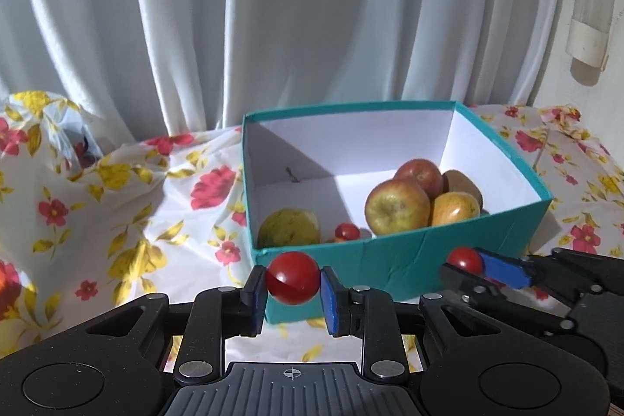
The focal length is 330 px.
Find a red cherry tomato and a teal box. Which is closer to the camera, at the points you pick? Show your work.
Red cherry tomato: at (293, 278), depth ≈ 13.8 cm
Teal box: at (320, 159), depth ≈ 42.4 cm
Compare the depths: 13.8 < 42.4
Closer: red cherry tomato
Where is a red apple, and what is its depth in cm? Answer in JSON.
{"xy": [426, 174], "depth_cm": 35.9}
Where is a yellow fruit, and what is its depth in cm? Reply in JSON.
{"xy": [286, 227], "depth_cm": 30.1}
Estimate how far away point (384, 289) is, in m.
0.270
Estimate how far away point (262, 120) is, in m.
0.375
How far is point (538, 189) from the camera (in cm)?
25.9
